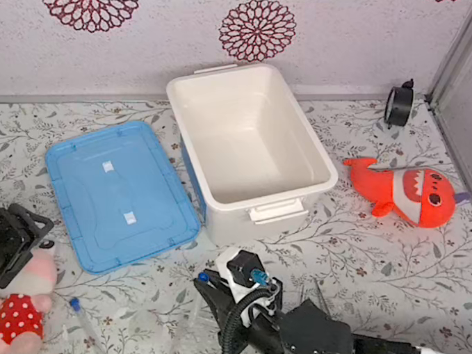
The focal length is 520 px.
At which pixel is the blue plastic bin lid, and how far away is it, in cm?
(119, 202), 106.6 cm
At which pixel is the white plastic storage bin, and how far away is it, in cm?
(253, 152), 115.1 cm
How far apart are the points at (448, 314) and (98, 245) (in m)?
0.64
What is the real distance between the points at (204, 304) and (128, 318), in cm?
13.7
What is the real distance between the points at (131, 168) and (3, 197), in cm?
26.9
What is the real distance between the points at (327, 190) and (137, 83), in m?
0.56
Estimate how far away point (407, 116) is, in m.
1.13
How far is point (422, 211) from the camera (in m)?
0.95
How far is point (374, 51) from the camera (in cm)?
119.1
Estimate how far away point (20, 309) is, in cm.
84.0
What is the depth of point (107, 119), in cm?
120.7
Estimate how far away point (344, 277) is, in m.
0.95
